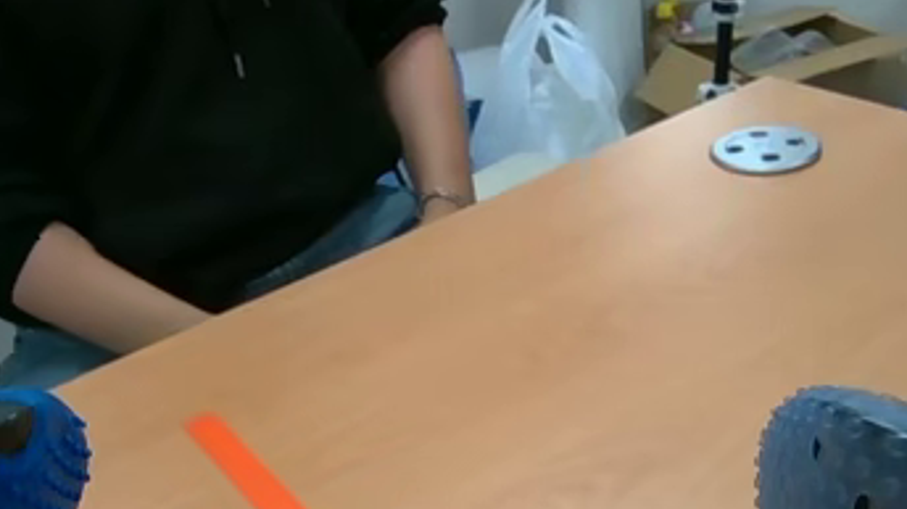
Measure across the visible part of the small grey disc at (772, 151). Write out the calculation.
Physical span: about 7.5 cm
Endpoints: (713, 151), (821, 151)
Span in pixels = 821 - 713 = 108 px
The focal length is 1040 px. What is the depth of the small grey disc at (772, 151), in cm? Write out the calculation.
Distance = focal length * physical span / span in pixels = 1040 * 7.5 / 108 = 72.2 cm
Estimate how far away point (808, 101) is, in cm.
83.2
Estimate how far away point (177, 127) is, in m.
0.885
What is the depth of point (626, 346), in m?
0.599
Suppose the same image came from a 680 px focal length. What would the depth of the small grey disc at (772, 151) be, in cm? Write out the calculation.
Distance = focal length * physical span / span in pixels = 680 * 7.5 / 108 = 47.2 cm
